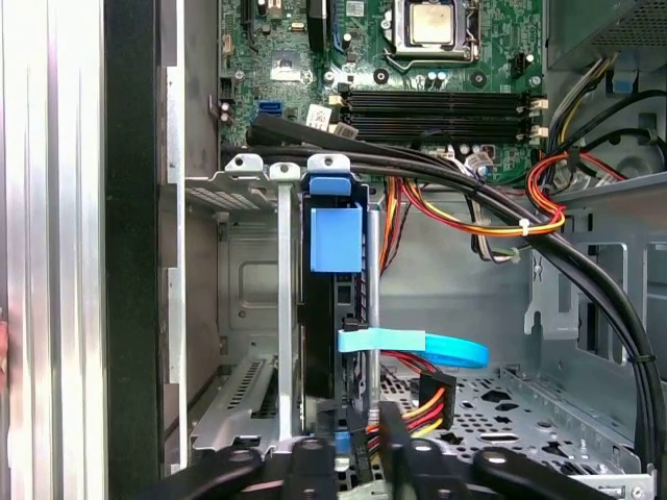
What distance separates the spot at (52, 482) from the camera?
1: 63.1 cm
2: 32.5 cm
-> 2
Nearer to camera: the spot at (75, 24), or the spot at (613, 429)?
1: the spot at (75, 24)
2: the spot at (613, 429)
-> 2
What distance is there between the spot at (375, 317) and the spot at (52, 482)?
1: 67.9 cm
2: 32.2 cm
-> 2
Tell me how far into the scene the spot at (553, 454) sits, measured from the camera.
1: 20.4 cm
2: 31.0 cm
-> 1
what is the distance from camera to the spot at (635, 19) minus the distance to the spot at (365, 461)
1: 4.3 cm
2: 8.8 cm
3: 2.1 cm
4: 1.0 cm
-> 2
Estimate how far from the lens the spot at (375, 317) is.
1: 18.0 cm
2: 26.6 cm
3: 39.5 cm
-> 1
